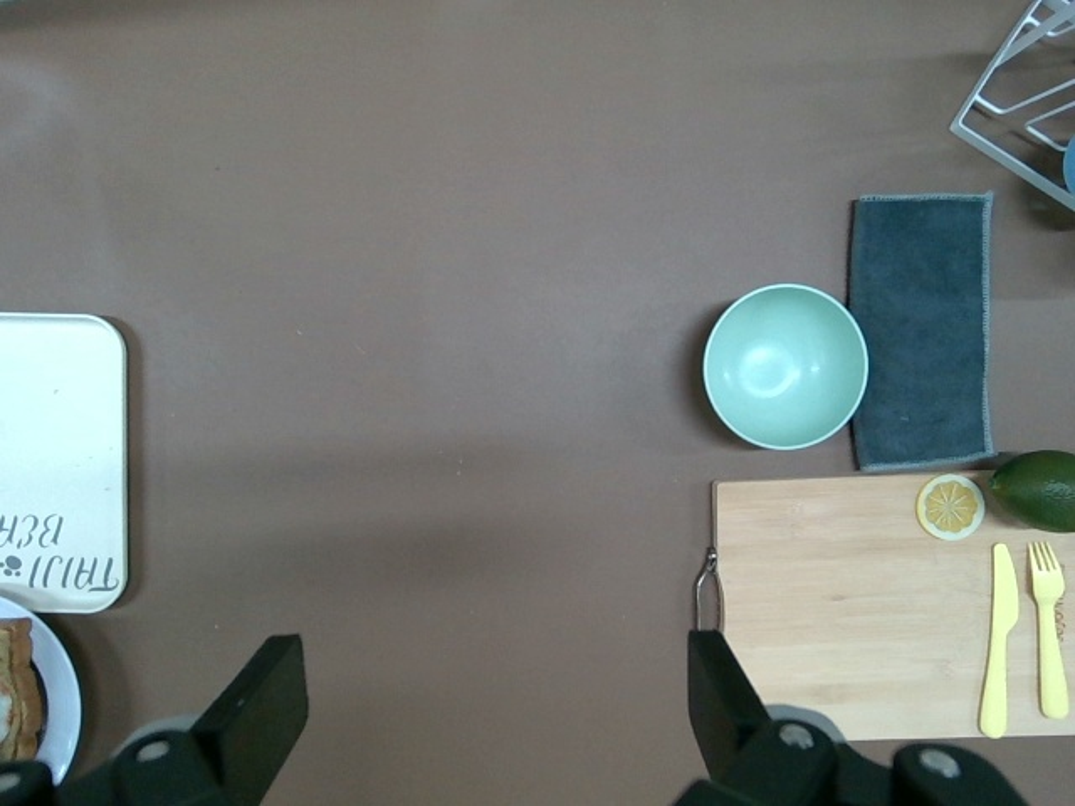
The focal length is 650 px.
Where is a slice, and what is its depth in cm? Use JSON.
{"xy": [949, 507], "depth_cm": 56.3}
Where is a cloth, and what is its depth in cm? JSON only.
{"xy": [919, 247], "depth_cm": 56.4}
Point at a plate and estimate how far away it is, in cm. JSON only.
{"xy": [57, 748], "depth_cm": 55.6}
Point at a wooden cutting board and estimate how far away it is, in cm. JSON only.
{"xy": [857, 613], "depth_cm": 56.9}
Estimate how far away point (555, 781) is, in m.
0.59
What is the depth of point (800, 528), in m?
0.57
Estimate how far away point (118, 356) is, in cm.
56.8
